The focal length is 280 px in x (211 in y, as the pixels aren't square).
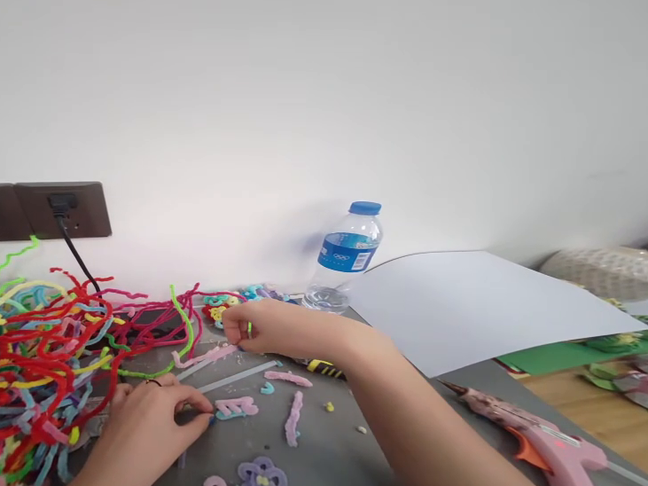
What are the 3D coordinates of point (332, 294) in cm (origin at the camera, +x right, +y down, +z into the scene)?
(1.3, 11.3, 50.5)

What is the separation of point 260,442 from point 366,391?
5.78 inches

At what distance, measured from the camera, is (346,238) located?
39.9 cm

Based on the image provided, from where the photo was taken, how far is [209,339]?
1.129 ft

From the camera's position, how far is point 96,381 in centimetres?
21.5

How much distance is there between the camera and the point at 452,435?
211 millimetres

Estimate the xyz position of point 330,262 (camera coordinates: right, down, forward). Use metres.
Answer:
(0.008, 0.035, 0.407)

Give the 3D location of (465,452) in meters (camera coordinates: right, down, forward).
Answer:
(0.080, 0.171, 0.211)

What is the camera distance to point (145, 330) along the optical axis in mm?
279

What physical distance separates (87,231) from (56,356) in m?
0.180

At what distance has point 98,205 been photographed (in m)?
0.231

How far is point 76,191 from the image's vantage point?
212 millimetres

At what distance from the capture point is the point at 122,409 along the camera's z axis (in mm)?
177

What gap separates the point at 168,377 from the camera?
0.239m
